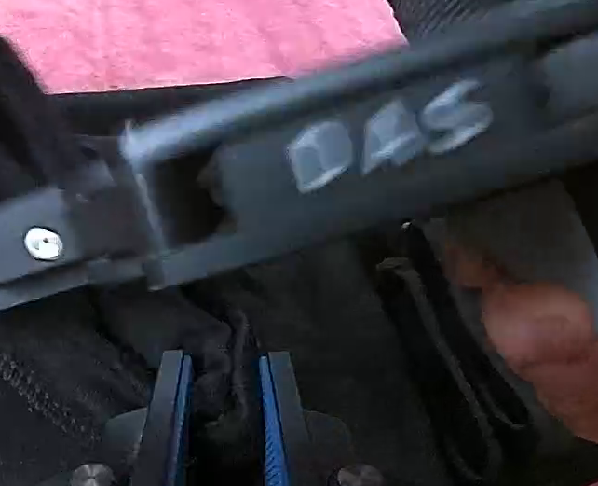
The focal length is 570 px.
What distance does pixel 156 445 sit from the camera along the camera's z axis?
0.093 metres

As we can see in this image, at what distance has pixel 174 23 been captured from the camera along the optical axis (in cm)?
33.4

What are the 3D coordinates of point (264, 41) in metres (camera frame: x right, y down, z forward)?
(-0.022, -0.135, 0.366)

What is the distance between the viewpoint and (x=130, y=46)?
0.304m

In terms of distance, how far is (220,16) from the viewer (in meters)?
0.363

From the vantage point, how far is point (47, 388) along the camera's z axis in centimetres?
14.8

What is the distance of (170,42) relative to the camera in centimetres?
32.2

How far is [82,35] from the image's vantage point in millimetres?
291

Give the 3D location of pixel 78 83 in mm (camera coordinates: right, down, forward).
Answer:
(-112, -82, 269)

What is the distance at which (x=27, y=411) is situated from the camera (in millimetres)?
148

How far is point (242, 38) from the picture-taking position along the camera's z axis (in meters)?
0.357
